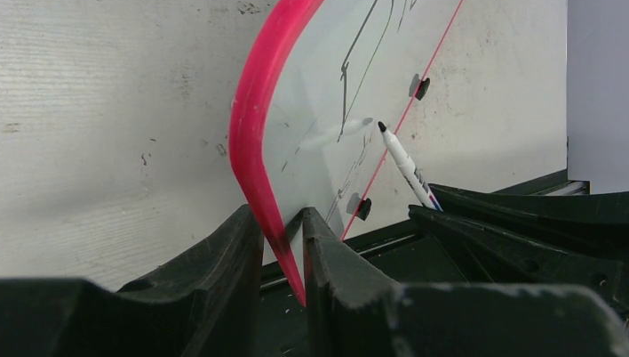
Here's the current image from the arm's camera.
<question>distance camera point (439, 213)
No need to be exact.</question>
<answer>10 in</answer>
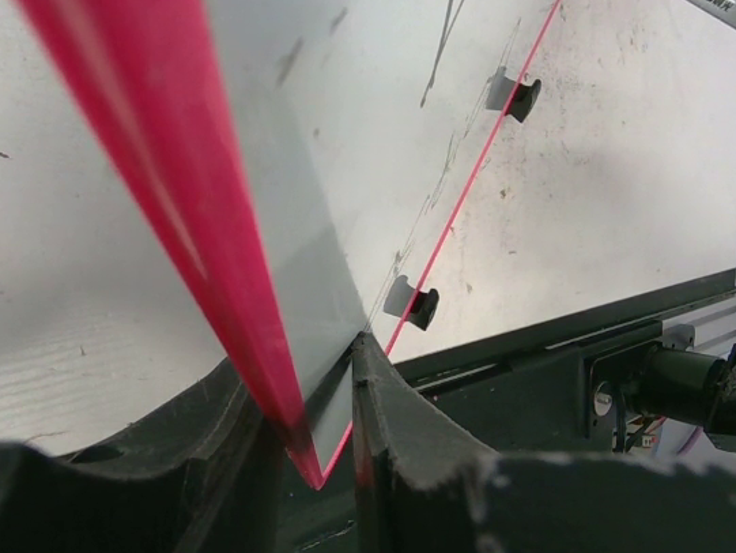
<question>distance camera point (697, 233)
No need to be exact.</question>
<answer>24 in</answer>
